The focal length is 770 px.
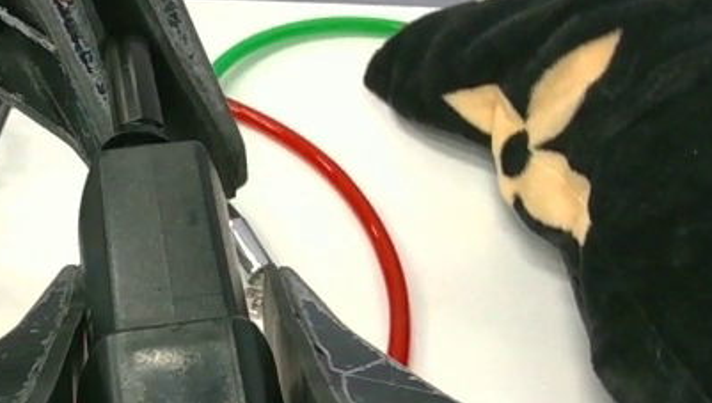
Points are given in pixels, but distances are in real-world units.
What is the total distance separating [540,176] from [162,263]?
41.8 centimetres

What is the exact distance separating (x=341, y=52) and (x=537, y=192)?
0.738 ft

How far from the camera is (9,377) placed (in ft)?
0.28

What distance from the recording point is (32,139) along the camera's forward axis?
21.32 inches

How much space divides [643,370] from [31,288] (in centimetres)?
34.3

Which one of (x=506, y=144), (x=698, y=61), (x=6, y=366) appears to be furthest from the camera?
(x=506, y=144)

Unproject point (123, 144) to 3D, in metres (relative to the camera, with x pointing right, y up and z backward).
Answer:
(-0.039, 0.010, -0.125)

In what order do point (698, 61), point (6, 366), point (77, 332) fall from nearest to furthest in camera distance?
1. point (6, 366)
2. point (77, 332)
3. point (698, 61)

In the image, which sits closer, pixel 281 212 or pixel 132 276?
pixel 132 276

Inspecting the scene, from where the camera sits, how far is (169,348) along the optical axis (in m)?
0.09

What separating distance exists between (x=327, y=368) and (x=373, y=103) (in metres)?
0.52

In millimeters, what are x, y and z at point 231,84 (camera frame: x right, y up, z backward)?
(-100, 94, -606)

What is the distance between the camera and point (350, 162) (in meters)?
0.56

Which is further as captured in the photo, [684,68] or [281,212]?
[281,212]

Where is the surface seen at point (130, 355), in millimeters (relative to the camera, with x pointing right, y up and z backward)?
(-28, -19, -93)

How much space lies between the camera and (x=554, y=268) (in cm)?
52.0

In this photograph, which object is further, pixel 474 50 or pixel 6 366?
pixel 474 50

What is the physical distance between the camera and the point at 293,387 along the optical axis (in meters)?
0.11

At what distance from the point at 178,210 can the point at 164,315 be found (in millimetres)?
19

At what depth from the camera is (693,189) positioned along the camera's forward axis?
40.6cm

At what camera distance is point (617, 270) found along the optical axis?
1.425ft

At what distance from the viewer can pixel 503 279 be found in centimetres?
50.9

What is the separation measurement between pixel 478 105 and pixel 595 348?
187 millimetres
